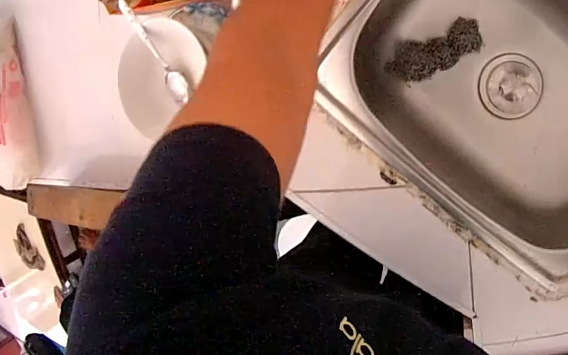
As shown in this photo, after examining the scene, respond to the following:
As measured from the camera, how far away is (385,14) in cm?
56.7

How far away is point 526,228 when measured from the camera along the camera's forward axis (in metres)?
0.573

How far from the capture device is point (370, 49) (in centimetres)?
60.1

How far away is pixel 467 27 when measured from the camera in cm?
53.4

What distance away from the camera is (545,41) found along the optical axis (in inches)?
20.41

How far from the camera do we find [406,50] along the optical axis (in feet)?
1.966

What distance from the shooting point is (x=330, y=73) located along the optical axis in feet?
1.739

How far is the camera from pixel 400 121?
61.9 cm
